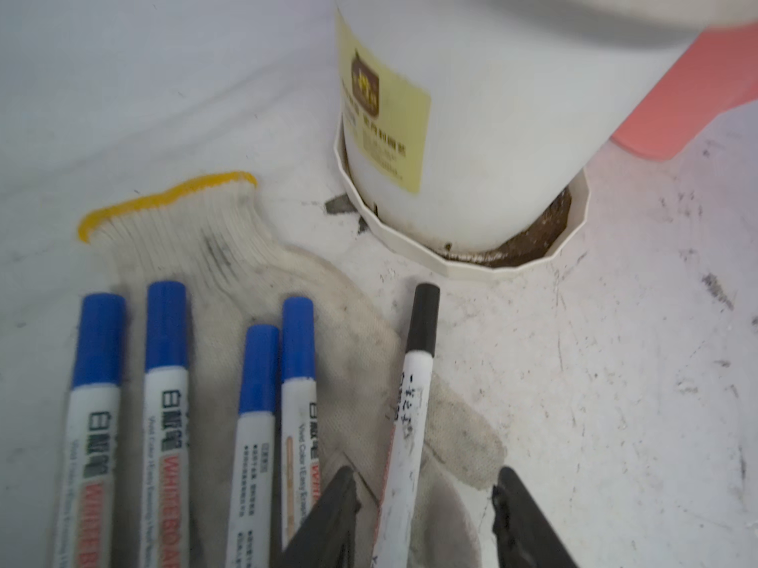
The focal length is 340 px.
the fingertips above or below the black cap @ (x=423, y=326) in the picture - below
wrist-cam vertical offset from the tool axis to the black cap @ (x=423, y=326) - up 0.3 centimeters
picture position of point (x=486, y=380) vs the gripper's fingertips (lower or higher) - higher
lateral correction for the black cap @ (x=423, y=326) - left 0.1 centimeters
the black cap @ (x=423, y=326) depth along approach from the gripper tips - 7.7 centimeters
